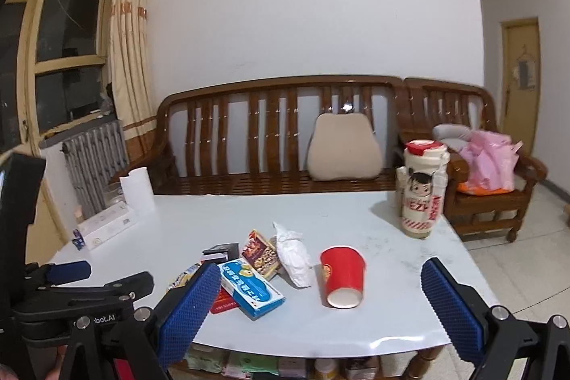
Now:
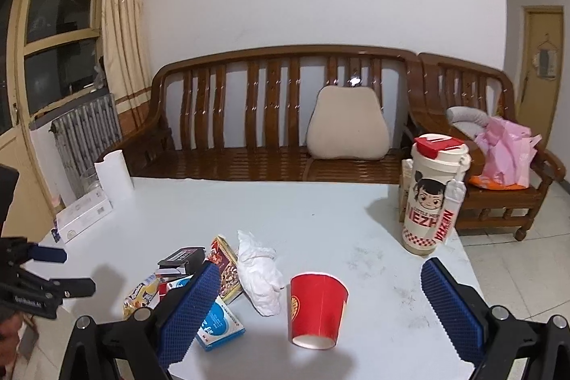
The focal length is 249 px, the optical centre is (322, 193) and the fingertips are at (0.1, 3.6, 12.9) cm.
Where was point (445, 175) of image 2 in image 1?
[431, 168]
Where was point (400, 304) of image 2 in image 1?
[408, 272]
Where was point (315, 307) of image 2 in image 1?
[344, 269]
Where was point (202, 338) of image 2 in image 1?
[251, 304]
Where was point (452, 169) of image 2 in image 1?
[436, 162]
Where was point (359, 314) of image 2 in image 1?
[376, 281]
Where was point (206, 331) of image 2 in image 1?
[254, 299]
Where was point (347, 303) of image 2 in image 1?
[366, 271]
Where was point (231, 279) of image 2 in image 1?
[270, 260]
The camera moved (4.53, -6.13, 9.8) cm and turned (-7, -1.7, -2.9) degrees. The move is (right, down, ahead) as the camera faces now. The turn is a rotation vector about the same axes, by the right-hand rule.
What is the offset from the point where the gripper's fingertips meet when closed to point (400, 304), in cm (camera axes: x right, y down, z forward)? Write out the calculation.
Same point in image 1: (408, 272)
Lens distortion: too large to triangulate
Depth by eye ≈ 31.7 cm
Right of the camera ≈ 11.1 cm
Down from the camera ≈ 15.9 cm
Offset = (right, down, depth) - fingertips = (11.1, 15.9, 31.7) - (0.1, 3.6, 12.9) = (11.0, 12.3, 18.8) cm
Between the fingers? no
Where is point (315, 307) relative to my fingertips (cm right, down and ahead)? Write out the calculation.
Same point in image 1: (344, 269)
Lens distortion: too large to triangulate
Depth by eye ≈ 26.2 cm
Right of the camera ≈ -0.8 cm
Down from the camera ≈ 13.0 cm
Offset = (right, down, depth) - fingertips = (-0.8, 13.0, 26.2) - (0.1, 3.6, 12.9) = (-0.9, 9.4, 13.3) cm
Between the fingers? no
